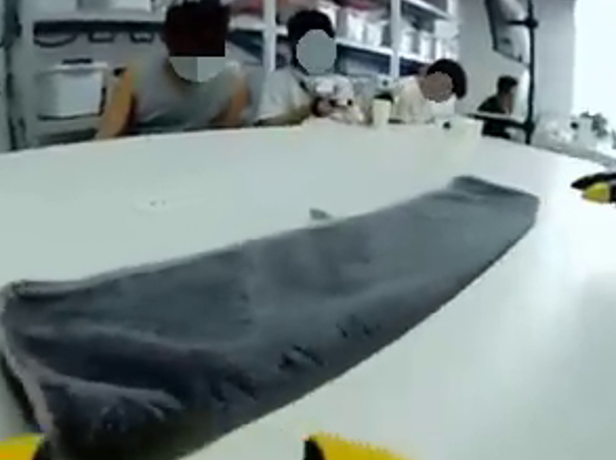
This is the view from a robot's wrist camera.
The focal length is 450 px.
**Question:** Not the pixel distance, the real one: how far is the point at <49, 255> from the point at <518, 374>?
**Answer:** 36.0 cm.

**Question:** What's the depth of the point at <106, 211> in this frame?
**Answer:** 43.5 cm.

**Question:** Taking the point at <518, 374> as the reference, how far behind it is the point at <85, 274> in depth?
**Answer:** 7.4 cm.

**Question:** I'm checking: the point at <49, 255> further than 50 cm from the camera? Yes or no?
**Answer:** No.

**Question:** What distance is the point at <38, 169> from the camera at?
**Answer:** 61.0 cm.

**Question:** How far is the point at <62, 192> from where the picture was taken?
**Answer:** 49.8 cm.

